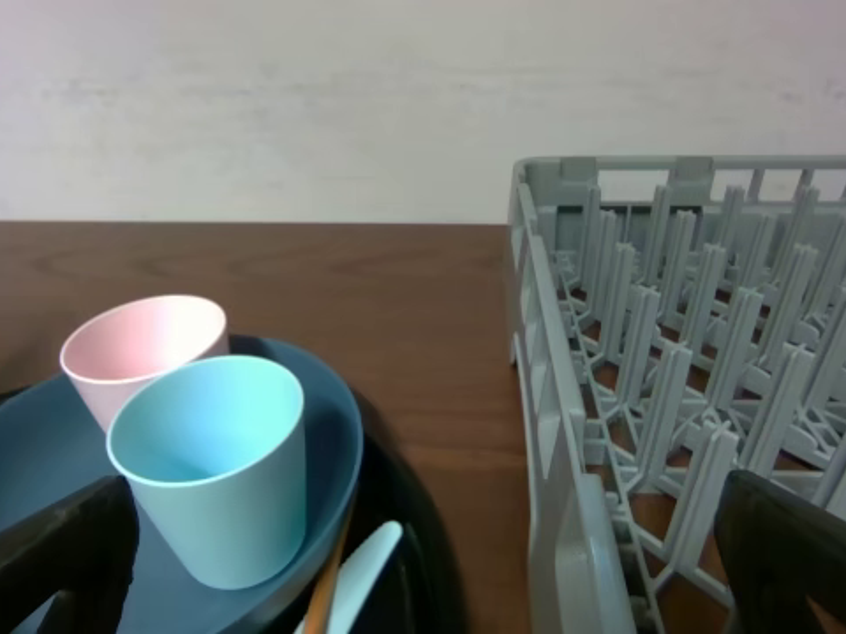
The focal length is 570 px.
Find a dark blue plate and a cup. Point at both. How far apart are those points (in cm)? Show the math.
Dark blue plate: at (30, 455), depth ≈ 28.9 cm
Cup: at (155, 333), depth ≈ 29.6 cm
Gap in the image plane ≈ 8.7 cm
Depth gap = 29.6 - 28.9 = 0.7 cm
Total distance = sqrt(gap in the image plane^2 + depth gap^2) = sqrt(8.7^2 + 0.7^2) = 8.7 cm
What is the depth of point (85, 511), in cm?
8.1
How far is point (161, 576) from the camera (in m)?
0.26
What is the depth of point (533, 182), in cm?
47.4
